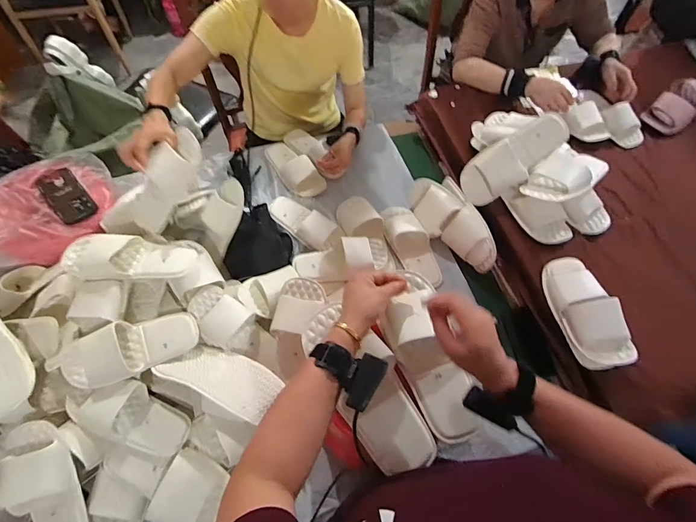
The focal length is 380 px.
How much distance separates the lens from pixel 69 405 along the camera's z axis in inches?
26.95

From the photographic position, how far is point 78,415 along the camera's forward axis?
26.74 inches

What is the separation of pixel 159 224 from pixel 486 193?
75.8cm

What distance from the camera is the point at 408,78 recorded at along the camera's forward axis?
2.373 meters

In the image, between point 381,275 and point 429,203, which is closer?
point 381,275

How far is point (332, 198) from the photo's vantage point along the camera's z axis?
106.7cm

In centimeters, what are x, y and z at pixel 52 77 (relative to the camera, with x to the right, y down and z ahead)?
(-101.1, -62.9, 129.0)

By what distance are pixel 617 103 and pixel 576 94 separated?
0.119 meters

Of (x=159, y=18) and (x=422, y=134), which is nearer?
(x=422, y=134)

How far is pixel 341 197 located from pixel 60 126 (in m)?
1.087

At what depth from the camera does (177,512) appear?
25.15 inches

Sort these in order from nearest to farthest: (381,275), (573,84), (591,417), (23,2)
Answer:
(591,417) → (381,275) → (573,84) → (23,2)

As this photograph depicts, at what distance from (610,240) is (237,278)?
2.929ft

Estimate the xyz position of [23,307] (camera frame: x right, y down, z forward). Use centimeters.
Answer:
(-71.6, 10.2, 83.0)

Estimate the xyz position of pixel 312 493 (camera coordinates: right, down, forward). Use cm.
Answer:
(-6.8, 44.5, 72.1)

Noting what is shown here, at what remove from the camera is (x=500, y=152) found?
0.890 m

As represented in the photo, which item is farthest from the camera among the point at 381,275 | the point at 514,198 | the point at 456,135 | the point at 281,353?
the point at 456,135

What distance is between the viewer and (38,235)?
811 millimetres

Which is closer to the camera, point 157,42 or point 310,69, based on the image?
point 310,69

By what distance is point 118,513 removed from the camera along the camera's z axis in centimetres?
67.3

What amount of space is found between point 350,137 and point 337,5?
1.146ft

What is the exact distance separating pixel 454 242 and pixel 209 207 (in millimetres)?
598

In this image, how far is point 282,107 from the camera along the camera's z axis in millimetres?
1232
